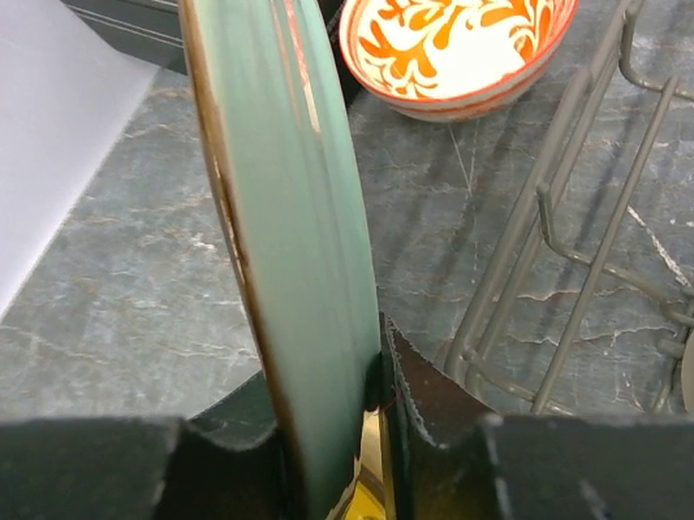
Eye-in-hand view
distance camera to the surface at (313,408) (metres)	0.083
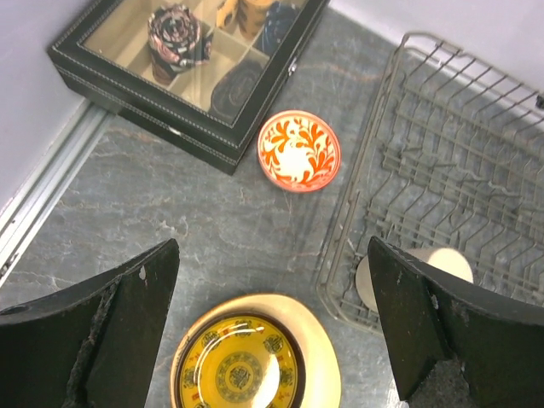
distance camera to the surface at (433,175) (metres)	0.548
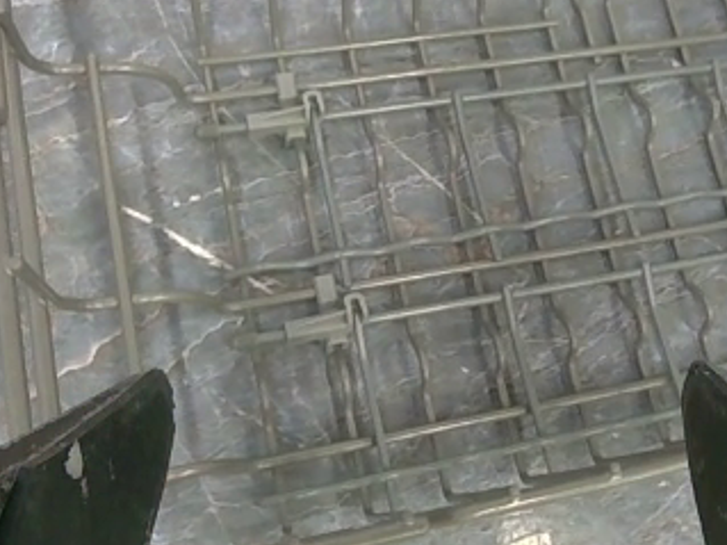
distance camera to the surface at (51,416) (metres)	0.315
